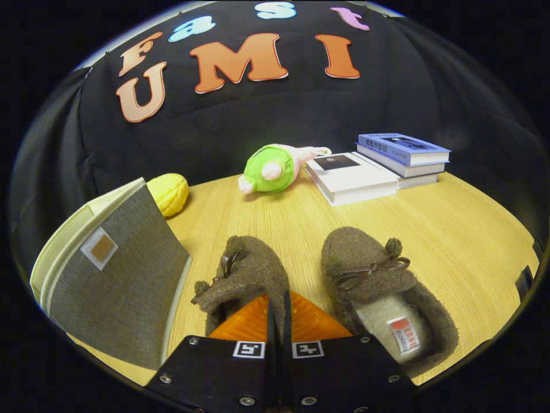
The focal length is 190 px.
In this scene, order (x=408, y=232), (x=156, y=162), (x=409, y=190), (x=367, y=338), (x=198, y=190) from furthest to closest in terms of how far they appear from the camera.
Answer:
(x=156, y=162)
(x=198, y=190)
(x=409, y=190)
(x=408, y=232)
(x=367, y=338)

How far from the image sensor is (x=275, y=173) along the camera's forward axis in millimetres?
380

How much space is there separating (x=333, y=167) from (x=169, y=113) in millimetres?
669

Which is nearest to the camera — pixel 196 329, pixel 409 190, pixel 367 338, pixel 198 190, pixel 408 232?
pixel 367 338

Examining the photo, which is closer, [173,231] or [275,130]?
[173,231]

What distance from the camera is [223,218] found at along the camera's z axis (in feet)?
1.312

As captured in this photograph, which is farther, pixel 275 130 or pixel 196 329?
pixel 275 130

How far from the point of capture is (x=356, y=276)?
13.0 centimetres

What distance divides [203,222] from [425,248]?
0.427m

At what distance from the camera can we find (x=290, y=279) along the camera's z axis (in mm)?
220

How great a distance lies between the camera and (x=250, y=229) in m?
0.344

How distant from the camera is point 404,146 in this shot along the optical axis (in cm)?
34.0

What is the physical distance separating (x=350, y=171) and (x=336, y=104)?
41.6cm

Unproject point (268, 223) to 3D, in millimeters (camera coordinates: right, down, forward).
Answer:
(-12, 37, 346)

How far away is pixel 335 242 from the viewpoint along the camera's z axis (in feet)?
0.633

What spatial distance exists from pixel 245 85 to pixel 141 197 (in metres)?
0.621

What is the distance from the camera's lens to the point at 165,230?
0.226 meters

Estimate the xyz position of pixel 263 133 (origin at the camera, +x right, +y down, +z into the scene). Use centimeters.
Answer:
(-4.4, -31.8, 66.3)

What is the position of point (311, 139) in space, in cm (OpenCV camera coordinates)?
(14.0, -30.0, 68.3)

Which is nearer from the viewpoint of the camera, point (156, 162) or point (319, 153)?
point (319, 153)

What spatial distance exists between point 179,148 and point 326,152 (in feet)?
1.955

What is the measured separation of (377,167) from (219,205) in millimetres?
410

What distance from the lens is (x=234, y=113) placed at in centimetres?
61.2
